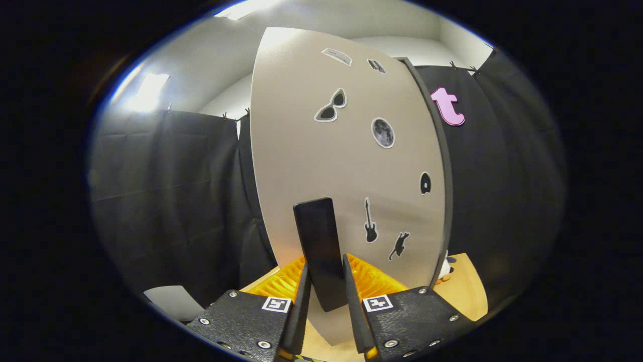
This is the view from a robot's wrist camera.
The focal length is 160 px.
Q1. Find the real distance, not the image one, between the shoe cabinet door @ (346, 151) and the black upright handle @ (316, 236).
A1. My estimate is 10.6cm.

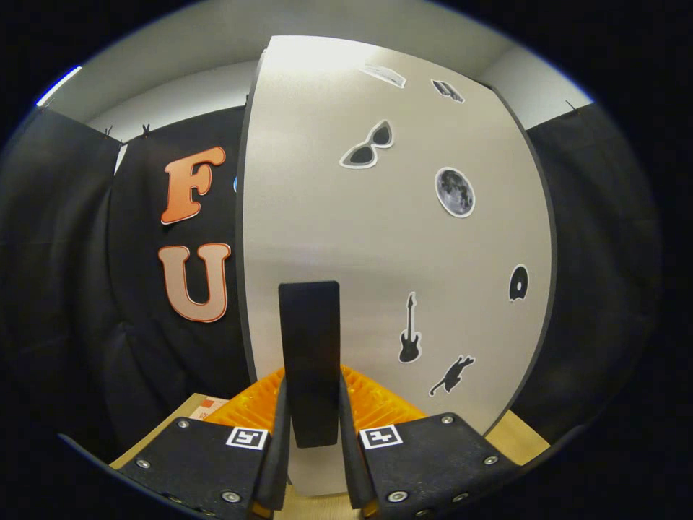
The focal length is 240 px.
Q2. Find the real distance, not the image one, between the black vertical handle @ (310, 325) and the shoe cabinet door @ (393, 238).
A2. My estimate is 9.7cm.

